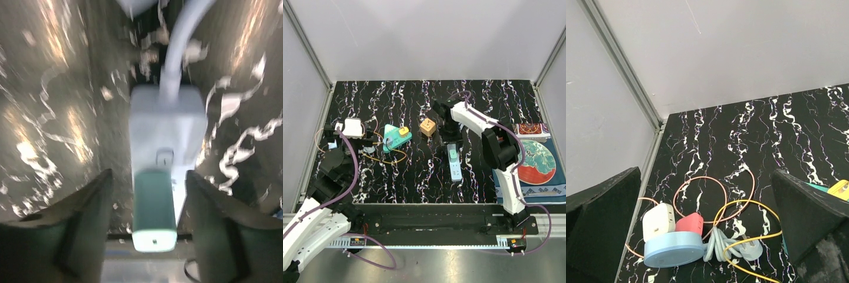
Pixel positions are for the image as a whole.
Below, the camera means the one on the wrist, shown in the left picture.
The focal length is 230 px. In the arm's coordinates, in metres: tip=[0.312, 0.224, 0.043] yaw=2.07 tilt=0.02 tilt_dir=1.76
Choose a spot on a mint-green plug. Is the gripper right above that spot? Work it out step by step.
Mint-green plug: pixel (154, 215)
Going straight down, the gripper lands at: (149, 173)
Offset right in the image ≈ 0.003 m
Offset up in the image ≈ -0.004 m
Image right, in the arm's axes = (cos(yaw), sin(yaw)) = (cos(2.07), sin(2.07)) = (-0.479, 0.878)
Image up, in the arm's axes = (-sin(yaw), cos(yaw)) = (-0.878, -0.479)
Move = offset right · image right + offset up · image up = 0.003 · (-0.479, 0.878) + (-0.004) · (-0.878, -0.479) = (0.002, 0.005) m
New position = tip + move = (0.312, 0.224) + (0.002, 0.005) = (0.314, 0.229) m
Length of the move = √(0.002² + 0.005²) = 0.005 m
Lined up (within 0.02 m)? 0.005 < 0.02, so yes
